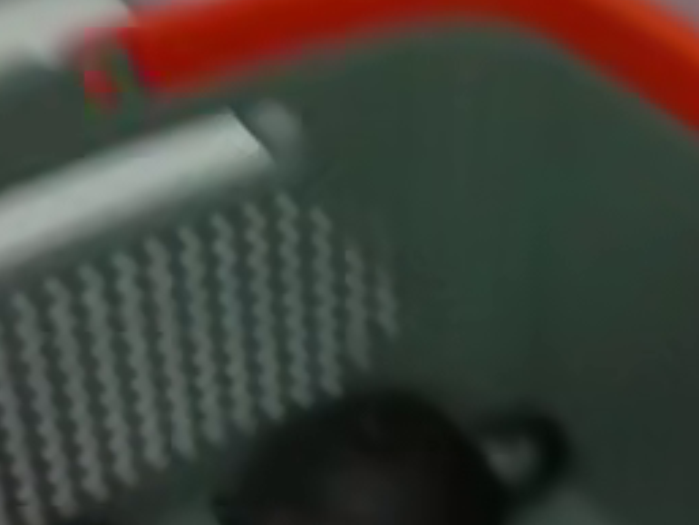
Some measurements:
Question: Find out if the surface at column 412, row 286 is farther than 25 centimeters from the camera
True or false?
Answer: true

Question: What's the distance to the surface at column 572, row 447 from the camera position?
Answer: 53.4 centimeters

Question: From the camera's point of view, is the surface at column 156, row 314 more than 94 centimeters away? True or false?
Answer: false

